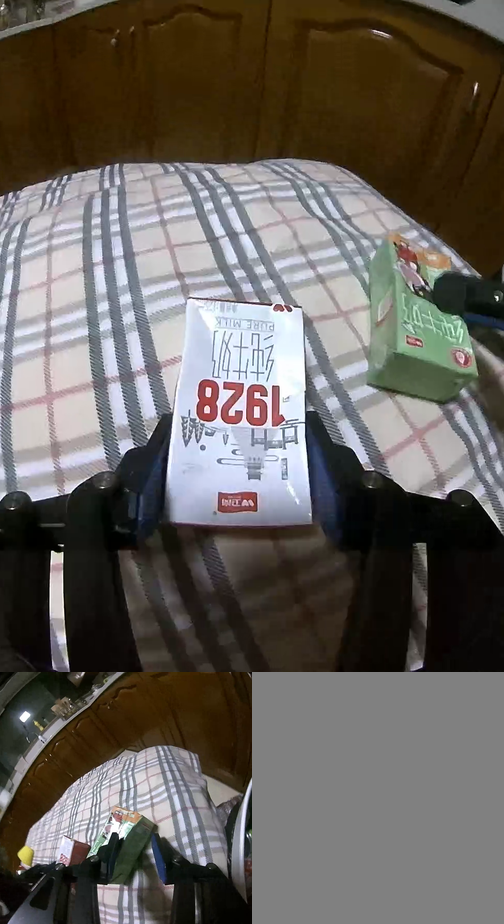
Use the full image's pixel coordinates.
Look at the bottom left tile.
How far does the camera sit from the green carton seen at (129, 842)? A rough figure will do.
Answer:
115 millimetres.
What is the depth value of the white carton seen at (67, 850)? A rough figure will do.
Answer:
166 millimetres.
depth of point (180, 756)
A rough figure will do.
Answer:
215 millimetres.
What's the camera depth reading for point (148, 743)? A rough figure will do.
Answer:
903 millimetres.
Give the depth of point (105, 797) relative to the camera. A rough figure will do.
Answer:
225 millimetres.
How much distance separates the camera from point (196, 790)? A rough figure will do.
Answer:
133 millimetres.
